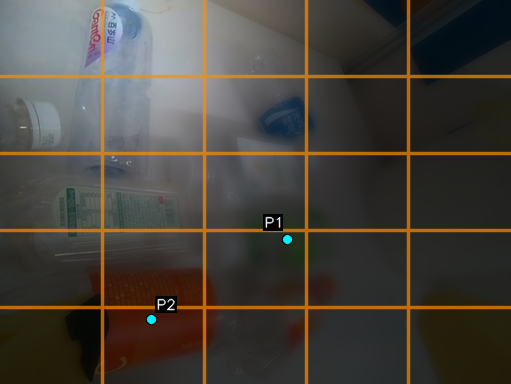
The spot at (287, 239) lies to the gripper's right.
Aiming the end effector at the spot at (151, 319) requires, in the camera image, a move down.
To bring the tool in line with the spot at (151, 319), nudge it left.
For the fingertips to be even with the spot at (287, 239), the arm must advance 179 millimetres.
